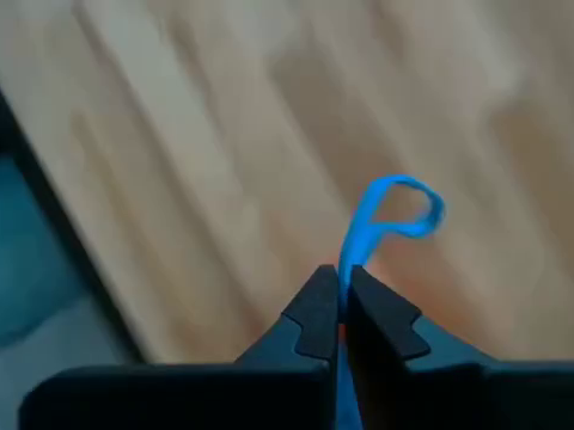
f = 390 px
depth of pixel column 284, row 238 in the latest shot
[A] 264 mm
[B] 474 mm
A
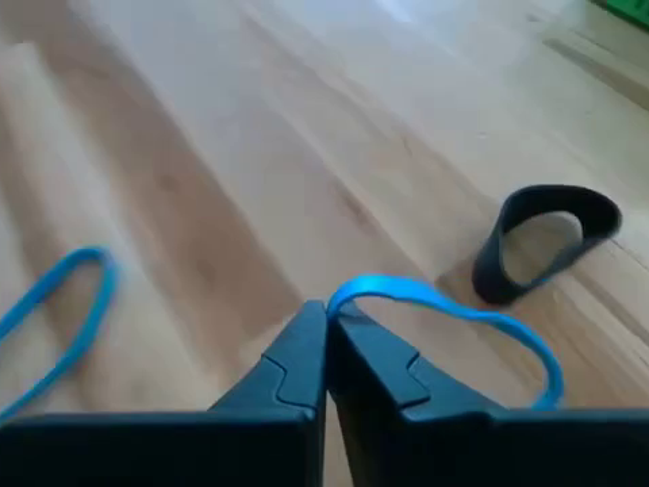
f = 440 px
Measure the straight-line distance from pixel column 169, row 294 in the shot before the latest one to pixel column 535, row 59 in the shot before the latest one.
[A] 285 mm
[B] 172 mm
A
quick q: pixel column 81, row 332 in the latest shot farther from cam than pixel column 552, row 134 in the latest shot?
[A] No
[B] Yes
A
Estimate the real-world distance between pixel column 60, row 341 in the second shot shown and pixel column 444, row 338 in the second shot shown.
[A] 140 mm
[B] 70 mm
A
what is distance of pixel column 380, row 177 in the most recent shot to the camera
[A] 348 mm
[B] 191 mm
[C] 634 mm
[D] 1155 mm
B
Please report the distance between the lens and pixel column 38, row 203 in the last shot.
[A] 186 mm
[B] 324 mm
A
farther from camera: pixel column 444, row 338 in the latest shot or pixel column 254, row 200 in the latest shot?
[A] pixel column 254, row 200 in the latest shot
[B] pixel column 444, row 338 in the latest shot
A
